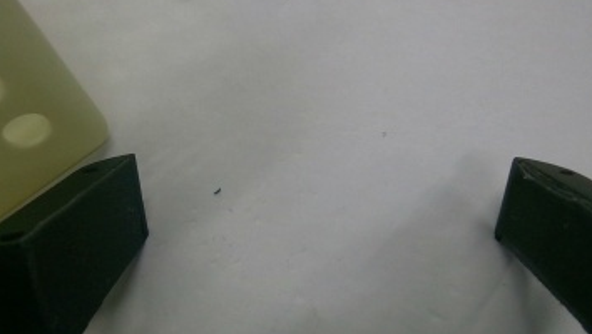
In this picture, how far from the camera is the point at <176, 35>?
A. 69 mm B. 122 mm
B

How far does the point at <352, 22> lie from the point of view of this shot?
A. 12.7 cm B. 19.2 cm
A

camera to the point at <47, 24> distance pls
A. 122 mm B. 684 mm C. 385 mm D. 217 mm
A

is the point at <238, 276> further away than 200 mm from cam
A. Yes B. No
B

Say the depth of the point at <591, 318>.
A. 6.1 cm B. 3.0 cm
A

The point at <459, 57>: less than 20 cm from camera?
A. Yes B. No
A

